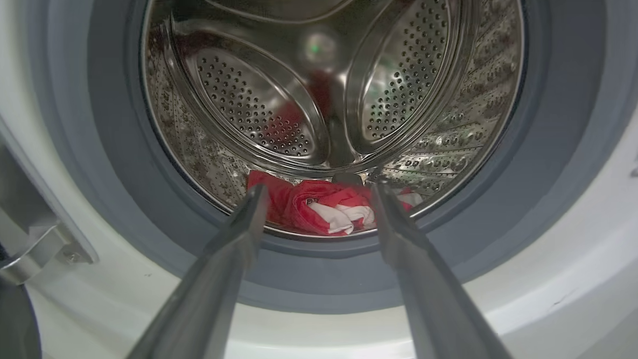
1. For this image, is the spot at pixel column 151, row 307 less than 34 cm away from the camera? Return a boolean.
true
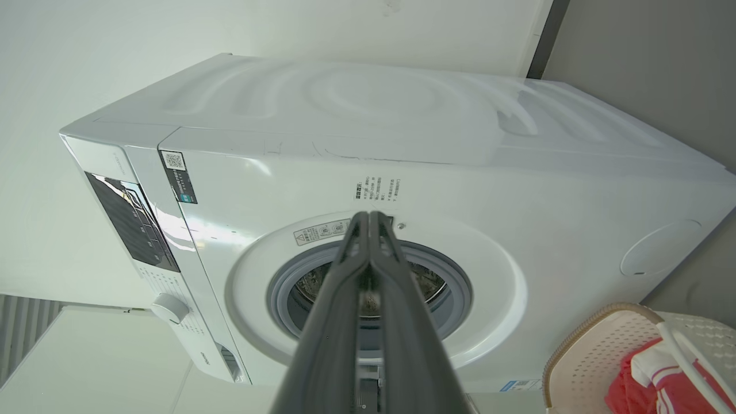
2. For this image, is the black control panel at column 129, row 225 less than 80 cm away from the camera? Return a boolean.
true
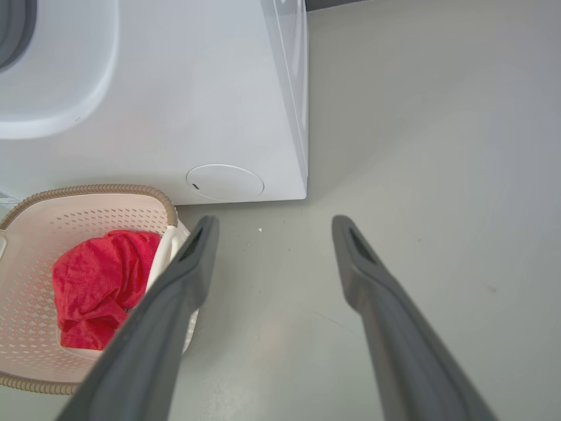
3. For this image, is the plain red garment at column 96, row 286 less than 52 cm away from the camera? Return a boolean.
true
